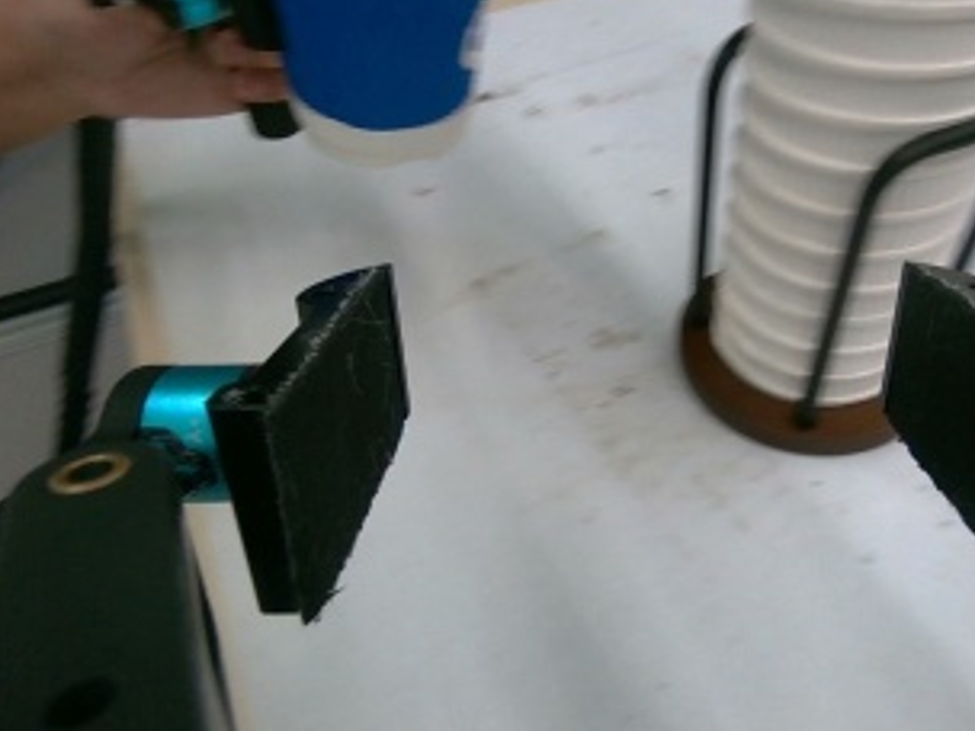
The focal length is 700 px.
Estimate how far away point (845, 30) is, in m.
0.170
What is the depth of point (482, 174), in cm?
40.6
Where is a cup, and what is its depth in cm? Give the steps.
Pixel: (380, 17)
Edges: (287, 62), (476, 62)
Apparent size = 476 − 287 = 189 px
True size ≈ 5.4 cm
Depth = focal length × true size / apparent size = 700 × 5.4 / 189 = 20.0 cm
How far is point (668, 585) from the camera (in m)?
0.227
